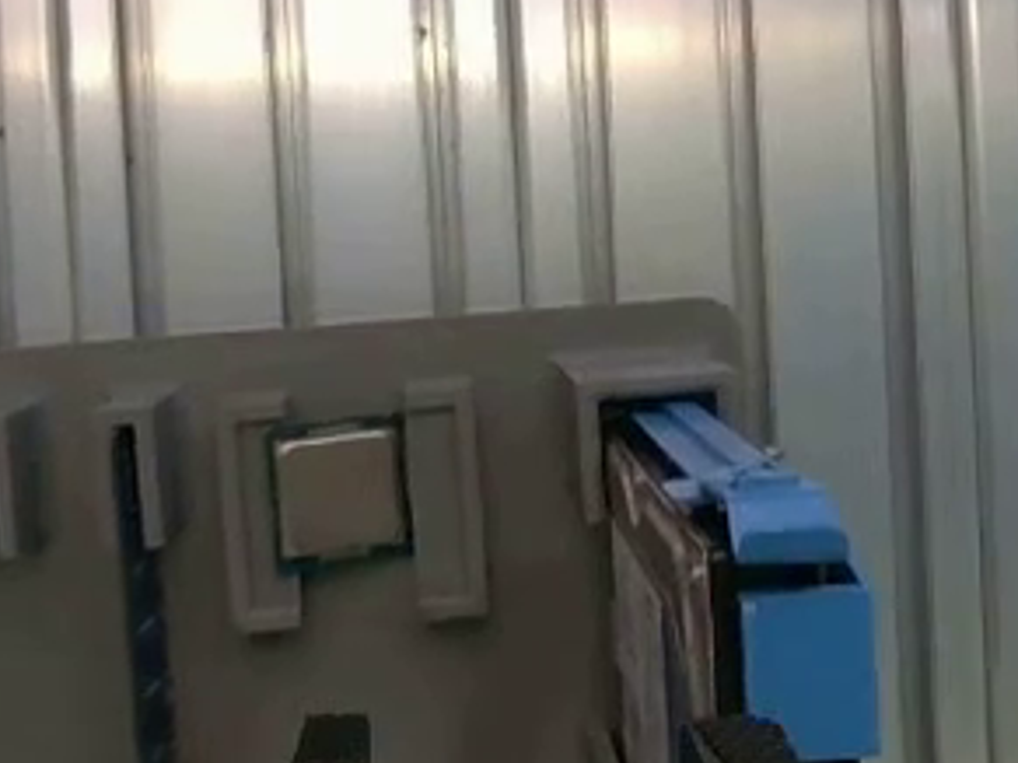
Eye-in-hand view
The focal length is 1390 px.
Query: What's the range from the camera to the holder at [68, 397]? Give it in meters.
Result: about 0.359 meters
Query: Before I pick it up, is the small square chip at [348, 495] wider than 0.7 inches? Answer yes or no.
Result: yes
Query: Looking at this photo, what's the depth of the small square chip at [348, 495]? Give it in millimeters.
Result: about 351 millimeters
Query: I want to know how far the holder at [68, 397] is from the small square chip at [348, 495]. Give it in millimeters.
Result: about 77 millimeters
